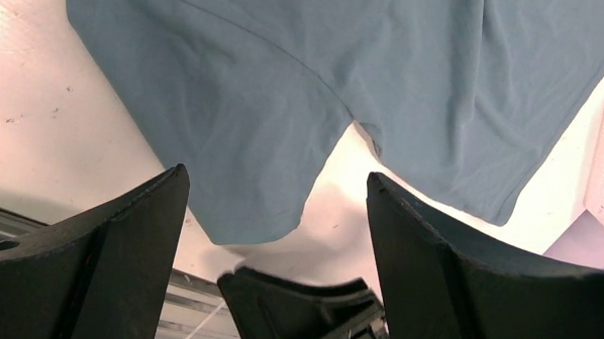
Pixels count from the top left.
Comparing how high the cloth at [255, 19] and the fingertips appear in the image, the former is higher.
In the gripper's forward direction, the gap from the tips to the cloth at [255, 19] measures 5.6 inches.
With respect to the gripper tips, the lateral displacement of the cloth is 0.8 inches to the left.
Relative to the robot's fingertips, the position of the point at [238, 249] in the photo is lower.
